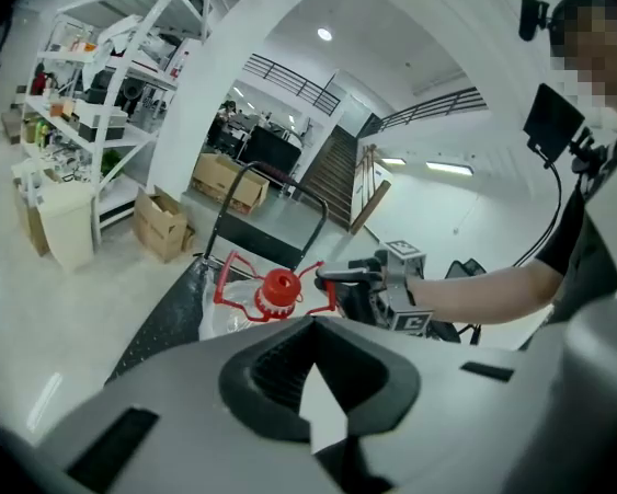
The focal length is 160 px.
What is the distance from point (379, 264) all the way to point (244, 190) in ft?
4.42

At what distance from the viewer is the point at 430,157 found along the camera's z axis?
3094mm

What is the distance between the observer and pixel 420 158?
3.51 m

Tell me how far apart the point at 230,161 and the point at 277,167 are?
0.95 metres

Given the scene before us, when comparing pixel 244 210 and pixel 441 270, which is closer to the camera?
pixel 244 210

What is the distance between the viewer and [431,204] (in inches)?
124.12

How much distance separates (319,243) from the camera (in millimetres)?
1966

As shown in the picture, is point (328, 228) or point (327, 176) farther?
point (327, 176)

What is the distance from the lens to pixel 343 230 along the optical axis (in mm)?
3186

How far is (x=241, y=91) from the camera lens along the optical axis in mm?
5018

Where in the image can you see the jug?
[228,314]

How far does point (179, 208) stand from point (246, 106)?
7.45 m

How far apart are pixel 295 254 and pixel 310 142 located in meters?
4.95

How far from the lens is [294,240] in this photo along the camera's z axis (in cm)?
162.3

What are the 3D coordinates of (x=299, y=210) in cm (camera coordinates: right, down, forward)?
(-14.2, -57.5, 258.9)

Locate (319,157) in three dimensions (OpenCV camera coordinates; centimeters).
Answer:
(18.5, -158.1, 266.6)

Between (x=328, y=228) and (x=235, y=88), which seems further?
(x=235, y=88)

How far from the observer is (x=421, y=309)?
192 millimetres
